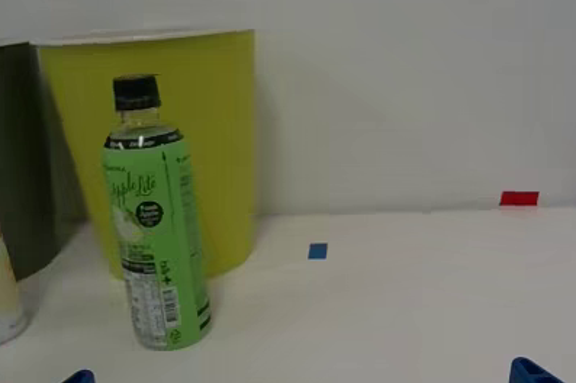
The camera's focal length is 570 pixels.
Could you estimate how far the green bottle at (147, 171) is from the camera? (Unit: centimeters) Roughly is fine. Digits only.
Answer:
39
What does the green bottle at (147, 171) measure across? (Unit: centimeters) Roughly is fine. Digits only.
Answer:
6
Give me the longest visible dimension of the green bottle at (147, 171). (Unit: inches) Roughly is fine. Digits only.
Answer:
8
